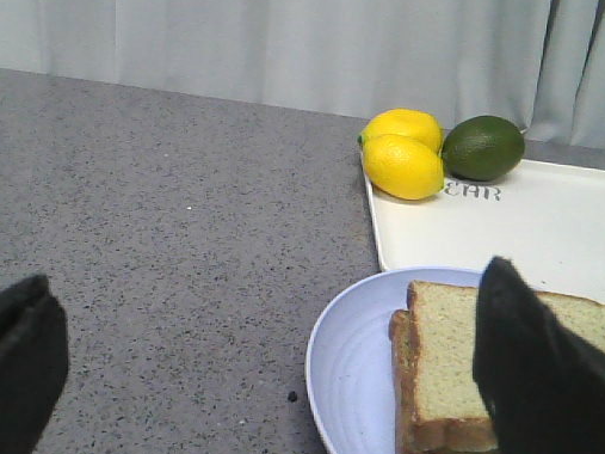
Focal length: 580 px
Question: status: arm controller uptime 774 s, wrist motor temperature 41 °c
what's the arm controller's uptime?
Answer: the arm controller's uptime is 774 s.

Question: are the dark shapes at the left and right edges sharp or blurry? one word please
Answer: blurry

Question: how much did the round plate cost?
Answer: can't tell from a photo

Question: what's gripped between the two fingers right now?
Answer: nothing, the gripper is open

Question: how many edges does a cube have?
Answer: a cube has 12 edges.

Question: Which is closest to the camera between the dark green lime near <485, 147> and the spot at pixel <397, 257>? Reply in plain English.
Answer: The spot at pixel <397, 257> is the nearer one.

